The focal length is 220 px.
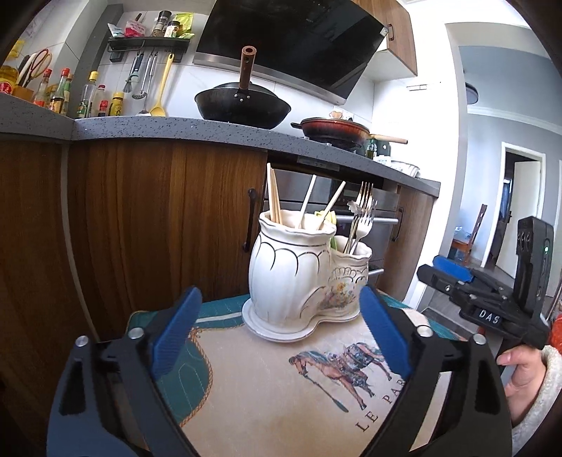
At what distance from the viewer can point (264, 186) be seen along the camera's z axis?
1.666ft

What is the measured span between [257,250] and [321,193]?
41.1 cm

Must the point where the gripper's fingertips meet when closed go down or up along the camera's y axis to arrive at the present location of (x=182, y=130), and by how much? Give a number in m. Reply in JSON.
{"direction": "up", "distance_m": 0.228}

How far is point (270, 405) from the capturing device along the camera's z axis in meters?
0.158

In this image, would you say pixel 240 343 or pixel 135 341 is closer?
pixel 135 341

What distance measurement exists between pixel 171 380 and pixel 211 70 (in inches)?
44.91

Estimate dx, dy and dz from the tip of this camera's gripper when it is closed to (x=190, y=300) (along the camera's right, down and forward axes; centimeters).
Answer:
(-4.2, -0.1, -3.5)

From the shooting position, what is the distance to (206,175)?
0.436 metres

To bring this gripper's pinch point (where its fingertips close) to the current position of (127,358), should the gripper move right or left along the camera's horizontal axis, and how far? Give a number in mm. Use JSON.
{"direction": "left", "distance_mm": 52}

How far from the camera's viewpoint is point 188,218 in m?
0.444

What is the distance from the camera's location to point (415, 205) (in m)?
0.891

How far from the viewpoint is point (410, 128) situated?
1.070m

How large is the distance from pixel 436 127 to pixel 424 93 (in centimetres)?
25.7

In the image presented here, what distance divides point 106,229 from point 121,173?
126 mm

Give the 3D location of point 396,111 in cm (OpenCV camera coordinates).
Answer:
(79.8, -79.8, 113.5)

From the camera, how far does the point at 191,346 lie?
0.684ft

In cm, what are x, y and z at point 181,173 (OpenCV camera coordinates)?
(-20.1, -12.0, 40.8)

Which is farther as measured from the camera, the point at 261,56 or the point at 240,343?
the point at 261,56

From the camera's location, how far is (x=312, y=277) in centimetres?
21.5

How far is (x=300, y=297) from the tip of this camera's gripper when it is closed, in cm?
9.6

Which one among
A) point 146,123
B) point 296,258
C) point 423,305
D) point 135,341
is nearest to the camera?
point 135,341

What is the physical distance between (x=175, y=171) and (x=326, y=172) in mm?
512

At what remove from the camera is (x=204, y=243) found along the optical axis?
47.8 cm

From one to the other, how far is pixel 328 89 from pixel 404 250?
3.214ft

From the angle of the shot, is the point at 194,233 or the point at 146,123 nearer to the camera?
the point at 146,123

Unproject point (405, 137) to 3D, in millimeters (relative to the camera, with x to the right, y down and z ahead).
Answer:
(813, -597, 1118)

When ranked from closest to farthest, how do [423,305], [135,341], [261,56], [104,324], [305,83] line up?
[135,341], [104,324], [261,56], [305,83], [423,305]
